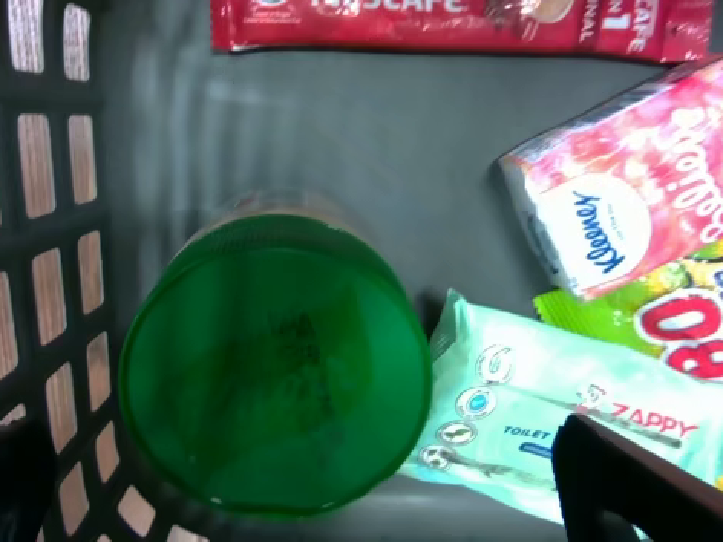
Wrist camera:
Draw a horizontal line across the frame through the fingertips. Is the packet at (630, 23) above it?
yes
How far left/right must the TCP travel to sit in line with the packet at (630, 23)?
right by 10.0 centimeters
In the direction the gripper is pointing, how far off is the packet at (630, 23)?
approximately 10.0 centimeters
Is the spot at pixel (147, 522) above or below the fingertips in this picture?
below
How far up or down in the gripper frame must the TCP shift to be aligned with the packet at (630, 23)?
up by 7.3 centimeters
